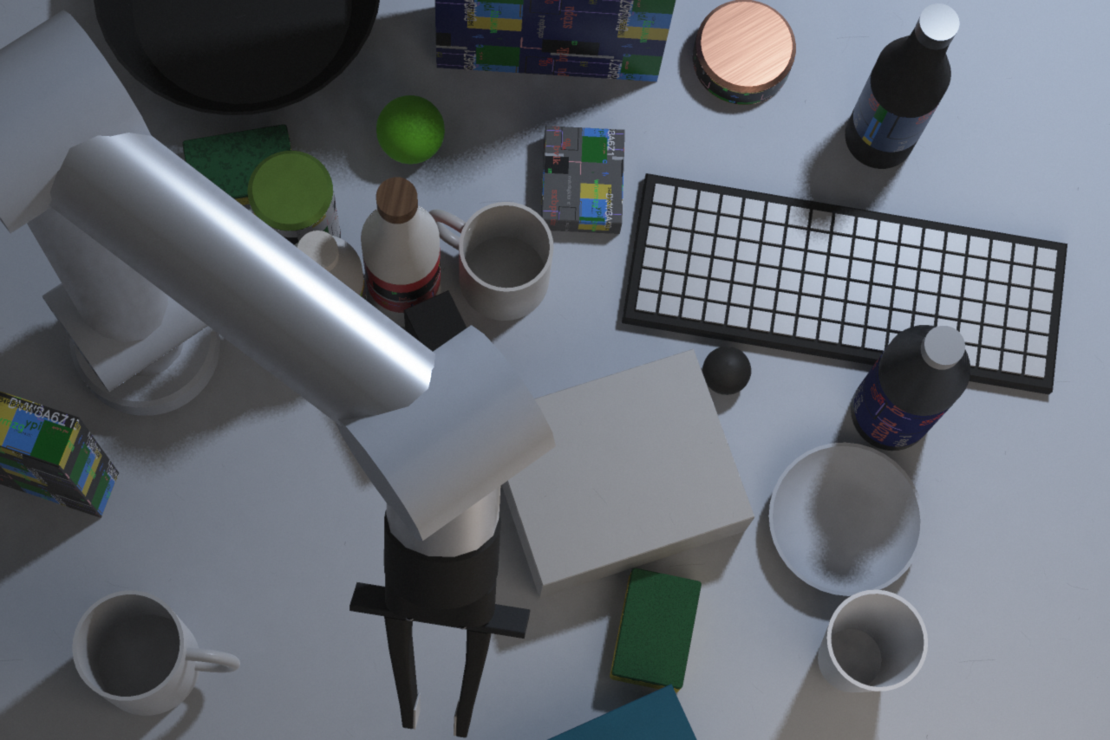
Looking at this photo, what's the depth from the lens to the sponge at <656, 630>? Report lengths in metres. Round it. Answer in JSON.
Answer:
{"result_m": 1.6}
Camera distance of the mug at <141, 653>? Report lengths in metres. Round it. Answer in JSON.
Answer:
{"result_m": 1.7}
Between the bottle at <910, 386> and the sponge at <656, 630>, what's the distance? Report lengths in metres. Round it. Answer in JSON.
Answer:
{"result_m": 0.3}
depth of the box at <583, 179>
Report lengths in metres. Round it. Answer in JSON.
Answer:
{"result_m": 1.7}
